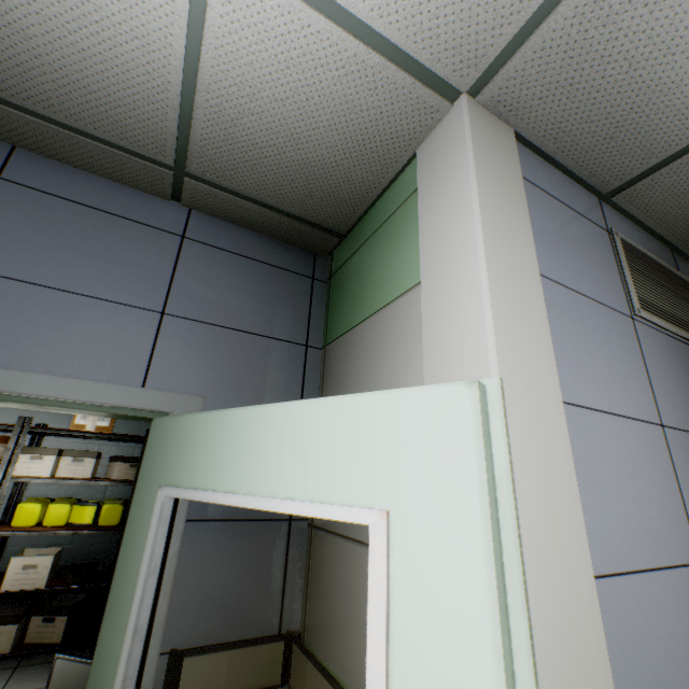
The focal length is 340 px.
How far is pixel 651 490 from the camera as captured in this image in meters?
1.23

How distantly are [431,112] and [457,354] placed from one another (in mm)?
1066

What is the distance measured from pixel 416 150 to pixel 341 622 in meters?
2.07

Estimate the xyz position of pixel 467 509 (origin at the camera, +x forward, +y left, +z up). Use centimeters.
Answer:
(67, -24, -32)

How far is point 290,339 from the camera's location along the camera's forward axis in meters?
2.11

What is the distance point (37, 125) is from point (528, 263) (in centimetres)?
223

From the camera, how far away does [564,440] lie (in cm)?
102

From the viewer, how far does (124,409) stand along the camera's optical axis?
160 cm

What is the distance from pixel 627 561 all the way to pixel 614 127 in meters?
1.66

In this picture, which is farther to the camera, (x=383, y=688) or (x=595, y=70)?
(x=595, y=70)

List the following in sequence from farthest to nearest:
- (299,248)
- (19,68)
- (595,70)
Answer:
1. (299,248)
2. (19,68)
3. (595,70)

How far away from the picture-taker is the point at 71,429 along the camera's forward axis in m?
3.81

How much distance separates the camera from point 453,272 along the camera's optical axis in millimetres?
1198

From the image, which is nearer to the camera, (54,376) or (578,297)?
(578,297)

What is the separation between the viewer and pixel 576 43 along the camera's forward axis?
3.94ft

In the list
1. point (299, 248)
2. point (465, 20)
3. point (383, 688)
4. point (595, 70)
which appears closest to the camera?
point (383, 688)

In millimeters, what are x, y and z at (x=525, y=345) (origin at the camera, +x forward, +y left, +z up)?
(1066, -562, -2)

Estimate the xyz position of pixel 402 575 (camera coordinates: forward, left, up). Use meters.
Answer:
(0.71, -0.12, -0.47)

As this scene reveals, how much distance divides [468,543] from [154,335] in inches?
66.3

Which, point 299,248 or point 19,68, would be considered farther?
point 299,248

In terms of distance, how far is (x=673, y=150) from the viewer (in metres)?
1.55

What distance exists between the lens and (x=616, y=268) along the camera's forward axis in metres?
1.67

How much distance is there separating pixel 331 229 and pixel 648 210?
1.78 meters
